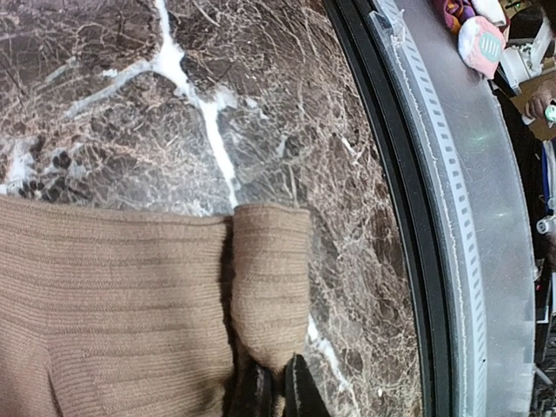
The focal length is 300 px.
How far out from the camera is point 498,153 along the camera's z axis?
35.2 centimetres

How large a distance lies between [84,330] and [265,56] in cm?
13.1

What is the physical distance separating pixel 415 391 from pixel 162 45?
0.230m

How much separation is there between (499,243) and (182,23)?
0.370 m

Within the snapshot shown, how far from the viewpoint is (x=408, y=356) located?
0.149 metres

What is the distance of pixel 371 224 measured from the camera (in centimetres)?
14.6

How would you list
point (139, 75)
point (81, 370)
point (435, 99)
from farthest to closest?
point (435, 99) > point (139, 75) > point (81, 370)

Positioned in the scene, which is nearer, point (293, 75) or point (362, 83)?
point (293, 75)

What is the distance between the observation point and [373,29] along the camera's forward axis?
197 mm

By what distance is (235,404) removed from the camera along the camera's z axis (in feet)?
0.210

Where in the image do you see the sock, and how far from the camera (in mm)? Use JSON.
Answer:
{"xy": [114, 304], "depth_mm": 72}

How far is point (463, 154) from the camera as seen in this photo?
0.796 ft

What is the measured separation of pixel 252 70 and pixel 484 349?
306mm

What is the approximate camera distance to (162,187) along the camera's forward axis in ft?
0.304

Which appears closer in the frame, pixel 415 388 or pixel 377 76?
pixel 415 388

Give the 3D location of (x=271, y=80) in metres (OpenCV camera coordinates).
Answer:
(0.000, -0.059, 0.127)

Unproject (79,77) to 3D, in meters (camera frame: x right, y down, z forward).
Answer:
(-0.066, -0.045, 0.081)

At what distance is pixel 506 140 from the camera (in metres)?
0.436
